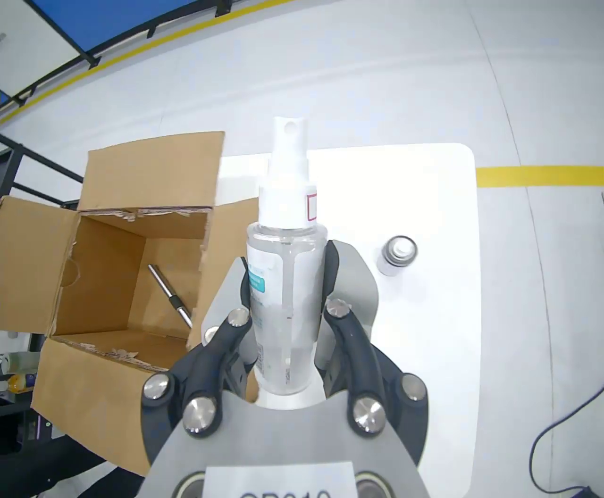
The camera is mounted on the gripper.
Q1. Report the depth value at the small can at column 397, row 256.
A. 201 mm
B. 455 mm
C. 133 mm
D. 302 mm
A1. D. 302 mm

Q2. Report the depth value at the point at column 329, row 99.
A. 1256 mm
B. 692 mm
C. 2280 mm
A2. A. 1256 mm

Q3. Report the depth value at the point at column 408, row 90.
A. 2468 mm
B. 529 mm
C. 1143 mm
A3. C. 1143 mm

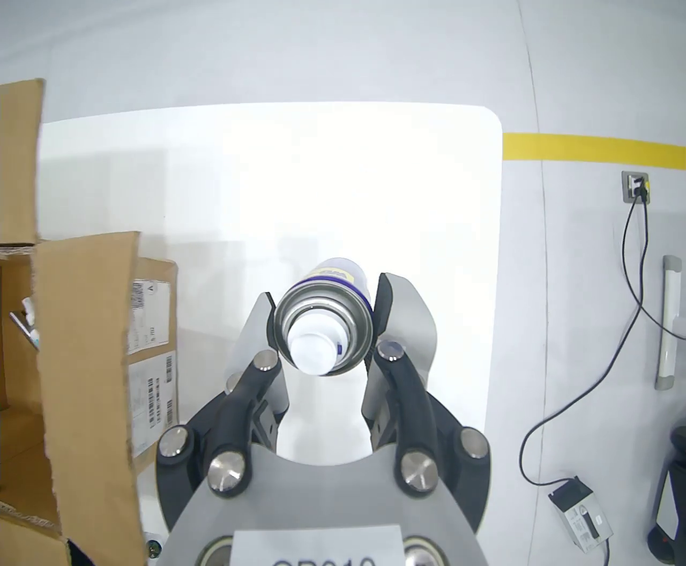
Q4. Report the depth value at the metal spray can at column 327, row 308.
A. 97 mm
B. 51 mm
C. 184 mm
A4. A. 97 mm

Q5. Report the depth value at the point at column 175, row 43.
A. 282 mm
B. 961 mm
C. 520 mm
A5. B. 961 mm

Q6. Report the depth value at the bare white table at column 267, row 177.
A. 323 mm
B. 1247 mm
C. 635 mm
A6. A. 323 mm

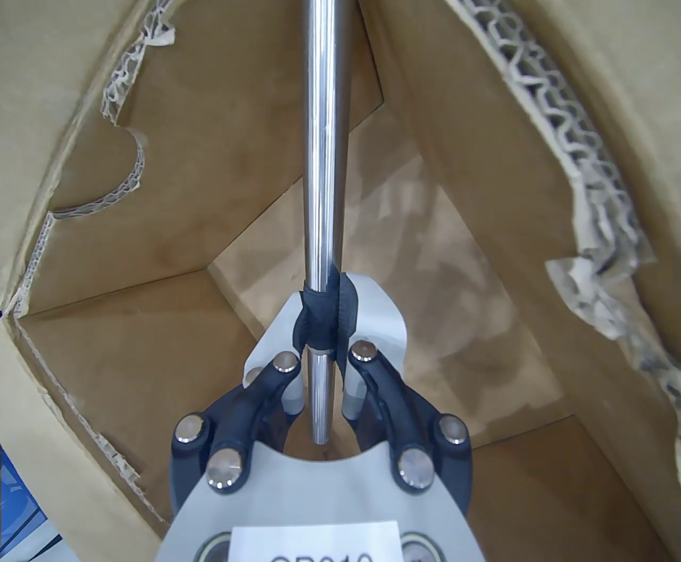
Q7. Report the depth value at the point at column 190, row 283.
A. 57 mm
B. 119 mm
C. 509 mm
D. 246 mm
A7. D. 246 mm

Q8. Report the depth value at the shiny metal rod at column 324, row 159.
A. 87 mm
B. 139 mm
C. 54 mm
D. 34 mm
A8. A. 87 mm

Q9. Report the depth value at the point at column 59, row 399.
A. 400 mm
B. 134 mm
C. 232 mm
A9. B. 134 mm

